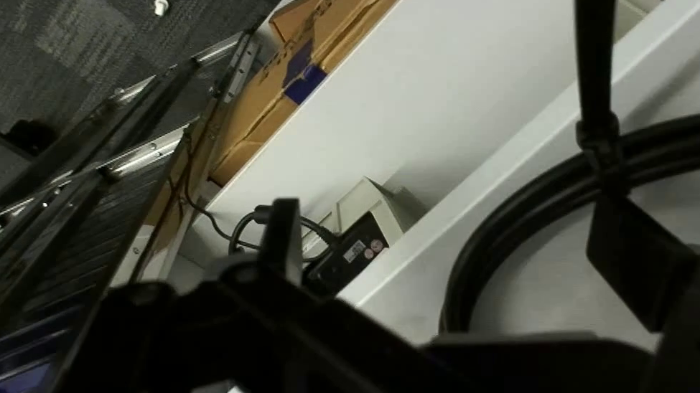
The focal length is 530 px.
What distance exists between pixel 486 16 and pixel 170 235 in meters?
0.377

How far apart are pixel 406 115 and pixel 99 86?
54.80 inches

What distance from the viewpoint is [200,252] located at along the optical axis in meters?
0.588

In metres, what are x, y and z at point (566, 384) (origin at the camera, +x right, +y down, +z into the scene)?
(0.034, 0.030, 0.082)

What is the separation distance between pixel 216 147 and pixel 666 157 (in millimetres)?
636

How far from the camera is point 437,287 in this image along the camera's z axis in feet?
0.725

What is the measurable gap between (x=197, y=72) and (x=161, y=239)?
83.6 cm

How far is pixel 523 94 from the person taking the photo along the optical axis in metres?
0.550

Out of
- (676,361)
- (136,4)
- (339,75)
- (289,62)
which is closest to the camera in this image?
(676,361)

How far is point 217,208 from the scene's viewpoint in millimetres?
584

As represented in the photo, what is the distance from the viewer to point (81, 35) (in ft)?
5.177

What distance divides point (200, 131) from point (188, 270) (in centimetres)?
23.7

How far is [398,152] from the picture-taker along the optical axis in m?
0.570

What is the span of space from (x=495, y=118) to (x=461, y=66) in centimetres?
7.0

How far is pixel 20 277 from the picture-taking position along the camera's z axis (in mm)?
539

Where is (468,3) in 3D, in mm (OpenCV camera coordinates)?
(115, -188, 510)

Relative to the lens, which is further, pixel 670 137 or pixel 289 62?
pixel 289 62

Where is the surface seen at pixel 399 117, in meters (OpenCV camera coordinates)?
(0.052, -0.083, 0.554)

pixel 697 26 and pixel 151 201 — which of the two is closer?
pixel 697 26

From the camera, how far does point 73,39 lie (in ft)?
5.195

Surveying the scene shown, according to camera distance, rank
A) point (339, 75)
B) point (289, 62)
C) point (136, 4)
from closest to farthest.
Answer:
point (339, 75)
point (289, 62)
point (136, 4)

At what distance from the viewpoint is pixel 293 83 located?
63.1 cm

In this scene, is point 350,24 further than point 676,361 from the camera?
Yes
